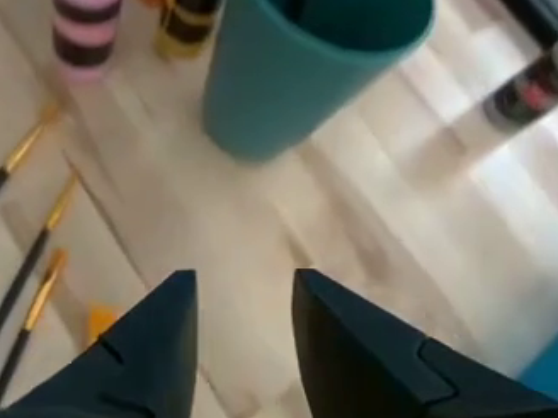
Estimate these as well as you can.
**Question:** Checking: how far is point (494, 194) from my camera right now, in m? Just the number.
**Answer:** 0.381

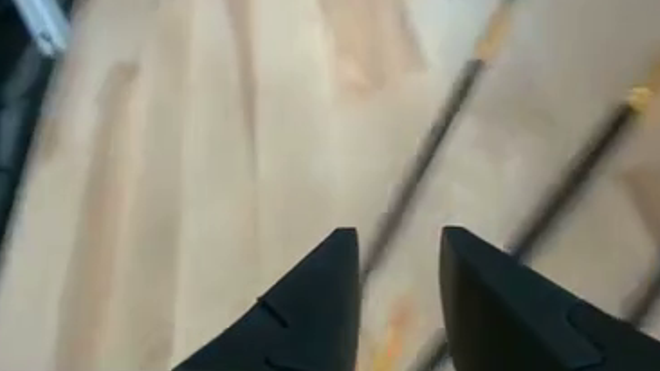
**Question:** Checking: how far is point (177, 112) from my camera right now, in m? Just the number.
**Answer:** 0.326

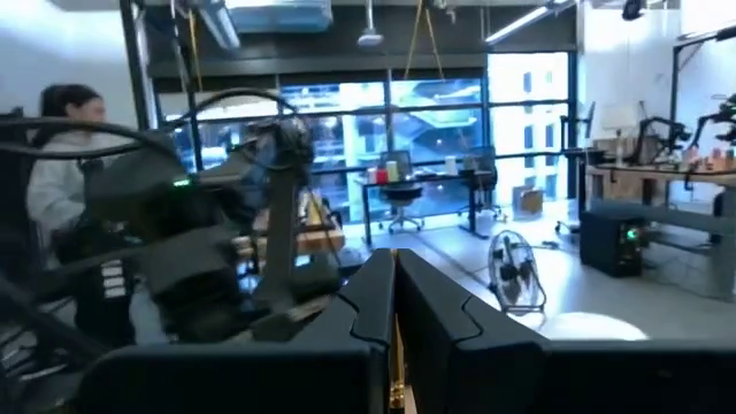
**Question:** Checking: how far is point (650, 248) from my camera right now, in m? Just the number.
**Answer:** 3.006

